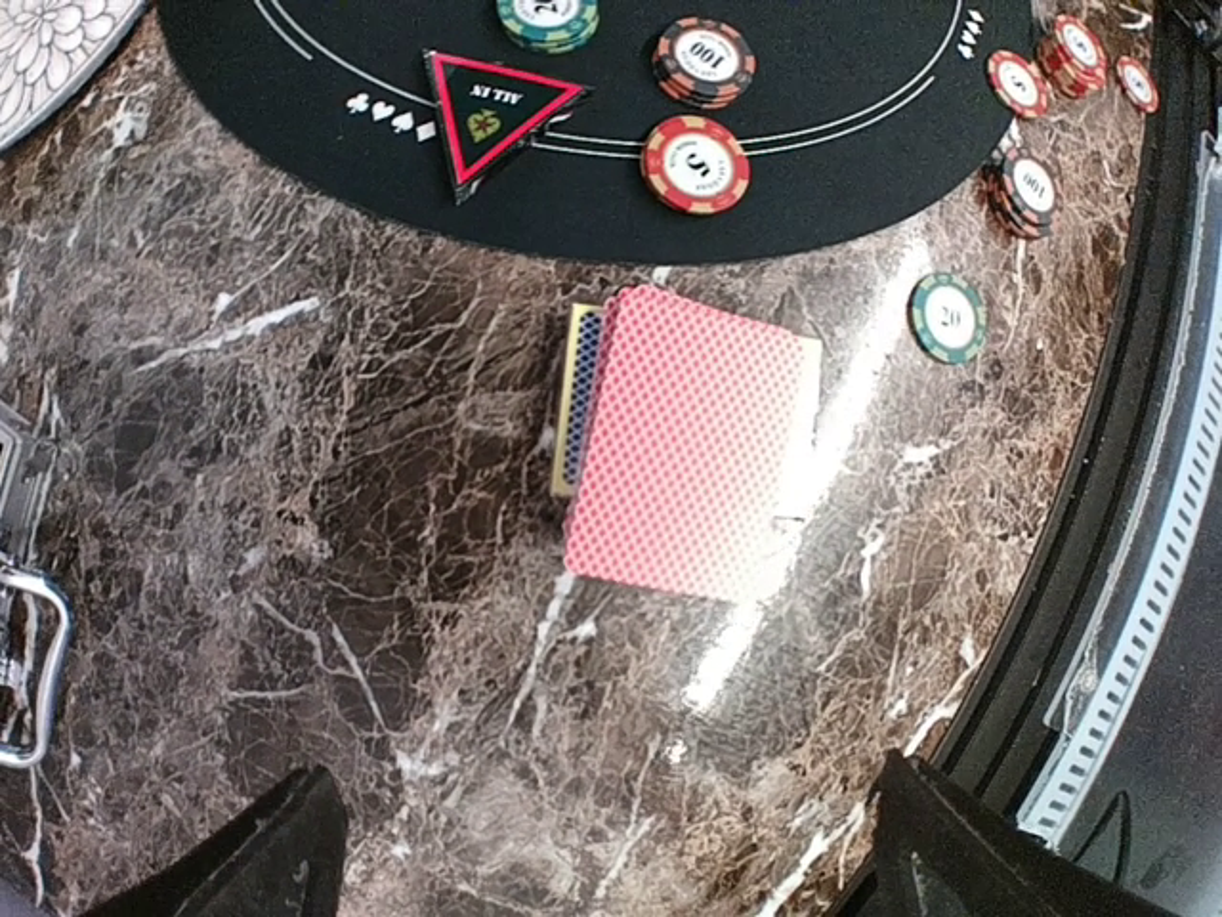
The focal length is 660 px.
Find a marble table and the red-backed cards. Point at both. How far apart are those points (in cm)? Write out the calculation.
Marble table: pixel (287, 574), depth ≈ 22.6 cm
Red-backed cards: pixel (688, 440), depth ≈ 20.3 cm
Difference in the image plane ≈ 15.3 cm
Depth difference = 22.6 − 20.3 = 2.3 cm
Total distance = √(difference in the image plane² + depth difference²) = √(15.3² + 2.3²) = 15.5 cm
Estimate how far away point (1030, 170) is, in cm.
24.1
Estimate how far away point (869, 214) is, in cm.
24.4
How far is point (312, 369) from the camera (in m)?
0.226
